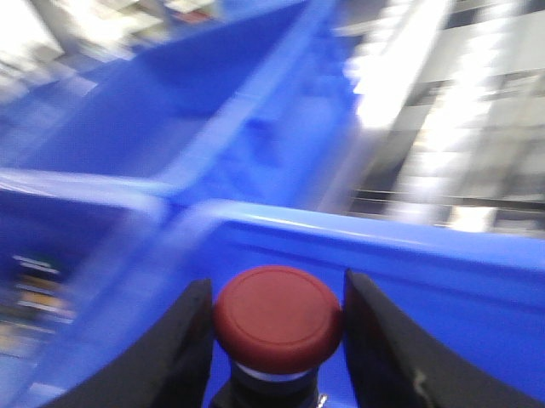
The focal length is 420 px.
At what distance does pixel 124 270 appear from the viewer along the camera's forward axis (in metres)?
0.304

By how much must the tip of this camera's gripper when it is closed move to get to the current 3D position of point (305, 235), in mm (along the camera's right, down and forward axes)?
(17, -9, 116)

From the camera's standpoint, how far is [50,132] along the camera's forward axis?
0.661m

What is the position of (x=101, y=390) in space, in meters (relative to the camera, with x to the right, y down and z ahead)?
(-0.026, 0.031, 0.067)

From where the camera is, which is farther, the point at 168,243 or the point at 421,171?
the point at 421,171

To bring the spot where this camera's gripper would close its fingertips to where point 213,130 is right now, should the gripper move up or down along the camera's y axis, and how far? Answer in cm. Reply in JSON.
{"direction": "up", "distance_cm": 8.8}

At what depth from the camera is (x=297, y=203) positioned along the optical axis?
1.547 ft

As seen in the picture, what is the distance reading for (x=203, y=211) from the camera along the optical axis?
283 mm

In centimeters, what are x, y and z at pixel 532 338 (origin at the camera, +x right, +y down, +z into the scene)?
(12.5, 6.9, 20.1)

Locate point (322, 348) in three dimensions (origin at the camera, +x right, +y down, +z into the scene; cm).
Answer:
(1.2, 3.6, 9.8)

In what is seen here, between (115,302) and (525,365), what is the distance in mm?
236

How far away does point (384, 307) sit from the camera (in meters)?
0.093

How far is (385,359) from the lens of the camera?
0.080m

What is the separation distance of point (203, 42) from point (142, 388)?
2.007ft

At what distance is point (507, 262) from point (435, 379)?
4.98 inches

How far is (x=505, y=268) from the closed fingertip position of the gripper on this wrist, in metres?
0.108

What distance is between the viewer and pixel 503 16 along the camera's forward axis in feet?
1.985

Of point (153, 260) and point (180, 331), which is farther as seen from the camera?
point (153, 260)

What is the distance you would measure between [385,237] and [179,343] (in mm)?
144

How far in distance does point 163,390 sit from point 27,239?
22.21 inches

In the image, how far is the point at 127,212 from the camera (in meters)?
0.336

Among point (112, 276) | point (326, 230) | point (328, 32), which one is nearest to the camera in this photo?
point (326, 230)

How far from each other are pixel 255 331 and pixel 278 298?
11 millimetres

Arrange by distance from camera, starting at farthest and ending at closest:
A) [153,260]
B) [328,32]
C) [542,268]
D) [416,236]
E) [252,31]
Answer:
[252,31], [328,32], [153,260], [416,236], [542,268]

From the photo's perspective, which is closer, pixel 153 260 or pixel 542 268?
pixel 542 268

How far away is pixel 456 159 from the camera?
0.422m

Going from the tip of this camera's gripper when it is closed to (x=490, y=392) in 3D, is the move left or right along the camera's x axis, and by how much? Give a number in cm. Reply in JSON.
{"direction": "right", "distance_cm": 3.0}
